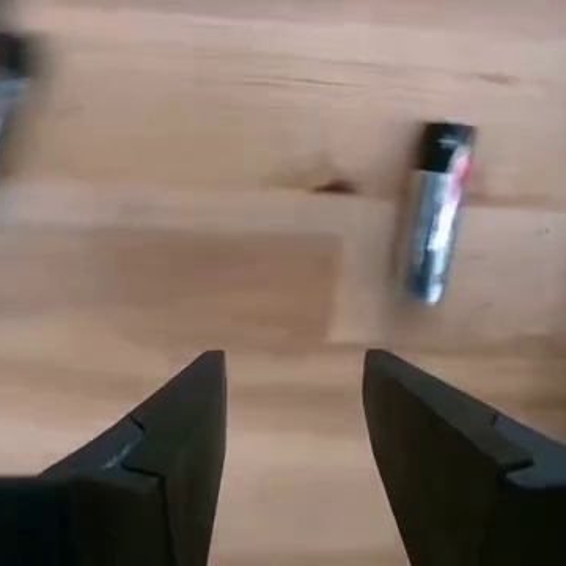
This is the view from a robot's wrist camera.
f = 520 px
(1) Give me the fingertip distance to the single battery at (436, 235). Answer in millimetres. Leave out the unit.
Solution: 66
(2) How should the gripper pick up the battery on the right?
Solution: Grip it gently across its sides
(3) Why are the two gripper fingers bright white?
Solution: The gripper fingers are black, not white.
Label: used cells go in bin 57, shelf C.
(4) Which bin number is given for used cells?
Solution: Used cells go in bin 57.
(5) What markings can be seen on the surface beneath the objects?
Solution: Wood grain and a dark knot
